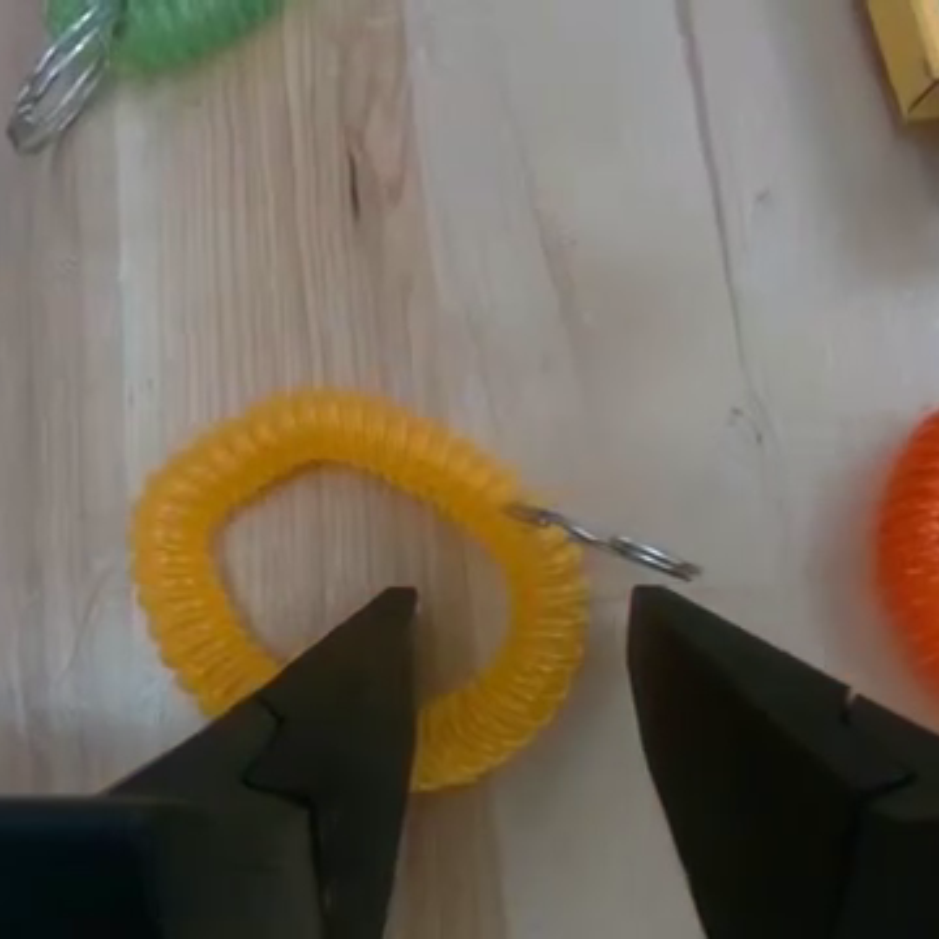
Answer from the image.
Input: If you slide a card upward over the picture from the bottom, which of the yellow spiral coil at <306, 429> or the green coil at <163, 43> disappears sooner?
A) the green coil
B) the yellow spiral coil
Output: B
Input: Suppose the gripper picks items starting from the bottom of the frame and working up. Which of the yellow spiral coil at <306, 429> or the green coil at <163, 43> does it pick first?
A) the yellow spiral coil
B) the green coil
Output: A
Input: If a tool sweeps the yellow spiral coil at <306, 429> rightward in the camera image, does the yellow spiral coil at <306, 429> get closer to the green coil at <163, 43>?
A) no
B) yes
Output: A
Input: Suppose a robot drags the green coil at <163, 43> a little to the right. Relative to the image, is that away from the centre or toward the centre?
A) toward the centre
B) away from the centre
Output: A
